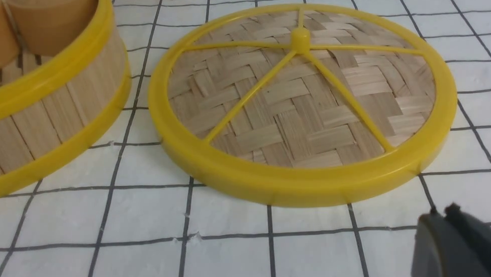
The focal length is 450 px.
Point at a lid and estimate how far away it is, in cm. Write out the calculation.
Position in the image: (301, 100)
Opposite edges: (149, 105), (456, 105)
Size in pixels = 456 − 149 = 307 px
True size ≈ 20.6 cm
Distance from the camera = focal length × true size / size in pixels = 450 × 20.6 / 307 = 30.2 cm
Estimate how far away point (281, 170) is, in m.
0.262
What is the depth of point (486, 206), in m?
0.263
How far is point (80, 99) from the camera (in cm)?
29.2
